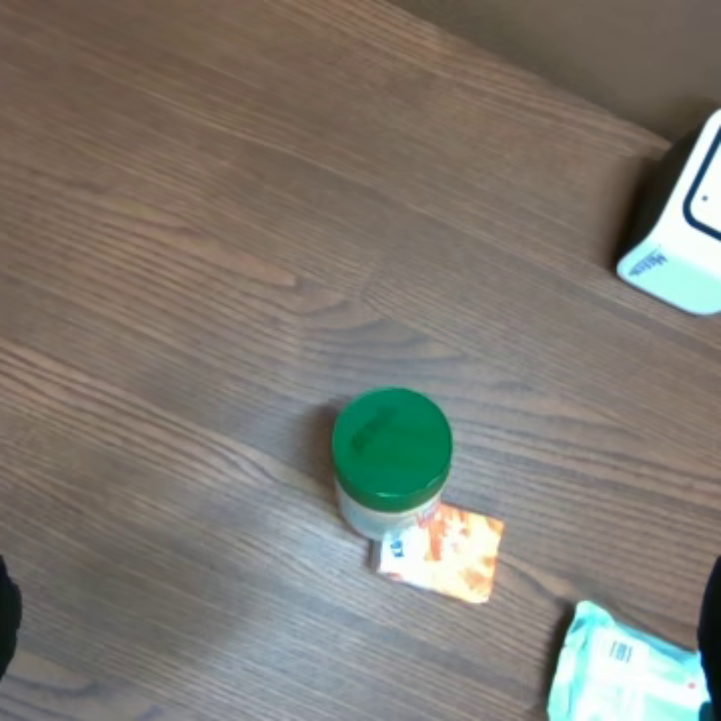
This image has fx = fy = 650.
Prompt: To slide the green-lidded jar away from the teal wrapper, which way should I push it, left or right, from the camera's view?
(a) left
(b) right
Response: (a)

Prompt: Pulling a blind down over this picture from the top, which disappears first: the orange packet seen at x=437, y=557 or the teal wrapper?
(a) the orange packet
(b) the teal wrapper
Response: (a)

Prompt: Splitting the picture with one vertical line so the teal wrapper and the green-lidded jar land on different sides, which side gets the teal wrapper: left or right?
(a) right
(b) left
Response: (a)

